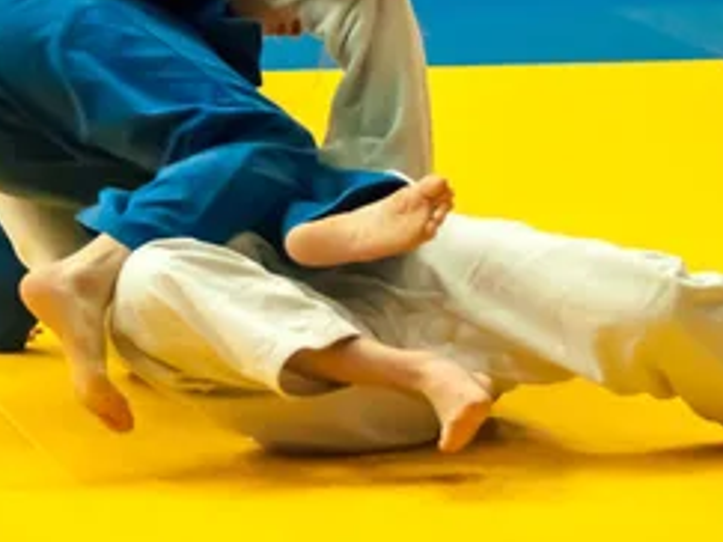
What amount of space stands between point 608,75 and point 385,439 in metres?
4.70

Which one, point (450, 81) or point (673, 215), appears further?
point (450, 81)

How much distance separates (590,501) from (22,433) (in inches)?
39.5

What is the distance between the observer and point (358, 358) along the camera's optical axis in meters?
7.07

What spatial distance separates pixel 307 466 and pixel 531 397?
0.66 metres

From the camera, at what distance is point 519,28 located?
13114 mm

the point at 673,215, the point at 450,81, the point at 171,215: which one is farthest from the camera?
the point at 450,81

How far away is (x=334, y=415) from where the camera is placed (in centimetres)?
735

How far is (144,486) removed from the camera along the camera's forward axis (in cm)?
719

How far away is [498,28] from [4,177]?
547 centimetres

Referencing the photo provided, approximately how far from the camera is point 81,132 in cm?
733

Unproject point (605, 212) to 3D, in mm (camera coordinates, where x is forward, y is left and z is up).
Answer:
(9807, -486, 116)

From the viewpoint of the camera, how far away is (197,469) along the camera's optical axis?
734 centimetres

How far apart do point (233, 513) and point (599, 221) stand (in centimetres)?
283

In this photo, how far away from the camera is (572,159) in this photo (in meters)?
10.6

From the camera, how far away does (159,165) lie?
24.0 ft

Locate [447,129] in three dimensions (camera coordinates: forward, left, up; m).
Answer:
(11.02, -0.19, 0.32)

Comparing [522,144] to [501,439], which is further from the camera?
[522,144]

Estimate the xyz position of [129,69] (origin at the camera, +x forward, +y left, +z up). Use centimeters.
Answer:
(726, 34, 30)

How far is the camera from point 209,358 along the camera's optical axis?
7.11 metres

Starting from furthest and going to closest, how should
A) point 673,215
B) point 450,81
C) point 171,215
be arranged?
point 450,81 > point 673,215 > point 171,215

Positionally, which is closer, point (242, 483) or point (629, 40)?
point (242, 483)

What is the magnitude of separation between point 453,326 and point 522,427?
1.15 ft
